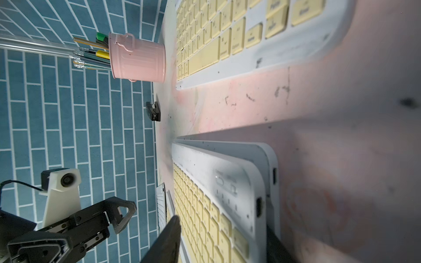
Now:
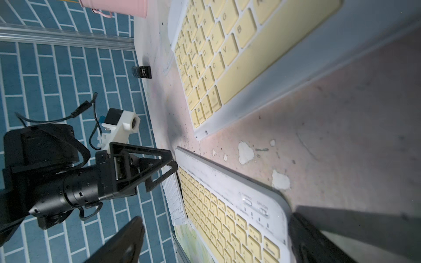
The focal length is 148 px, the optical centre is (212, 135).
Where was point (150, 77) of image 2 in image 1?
[159, 120]
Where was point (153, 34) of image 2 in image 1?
[165, 104]
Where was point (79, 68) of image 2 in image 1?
[104, 84]
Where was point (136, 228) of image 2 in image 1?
on the gripper
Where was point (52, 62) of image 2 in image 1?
[83, 77]
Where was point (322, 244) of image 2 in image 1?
on the gripper
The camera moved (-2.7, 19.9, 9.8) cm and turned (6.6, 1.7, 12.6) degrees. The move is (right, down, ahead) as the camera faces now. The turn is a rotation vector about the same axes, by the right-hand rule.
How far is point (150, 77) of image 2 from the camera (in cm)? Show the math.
In image 1: (159, 120)
Lens distortion: small
Without the rotation = (159, 120) rotated by (-6.6, -1.7, -12.6) degrees = (154, 149)
Parallax in y = 149 - 77 = 72 px
Pixels from centre = 149 - 135 = 14 px
Depth = (focal length × move down - pixels from centre × move ahead) / parallax = (148 × 19.9 - 14 × 9.8) / 72 = (2945.2 - 137.2) / 72 = 2808 / 72 = 39.0 cm
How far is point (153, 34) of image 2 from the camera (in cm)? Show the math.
In image 1: (165, 104)
Lens distortion: small, but non-square pixels can throw off triangulation
Depth by eye ≈ 31.4 cm
